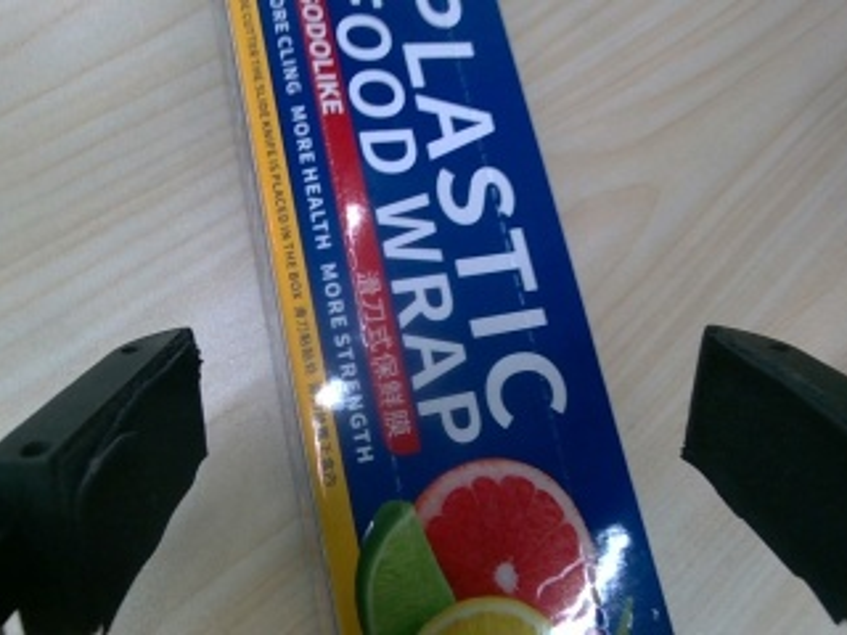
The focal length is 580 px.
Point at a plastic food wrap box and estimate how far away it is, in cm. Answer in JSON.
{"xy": [480, 522], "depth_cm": 8.5}
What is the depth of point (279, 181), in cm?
9.2
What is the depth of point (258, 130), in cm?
9.4
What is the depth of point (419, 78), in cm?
10.0
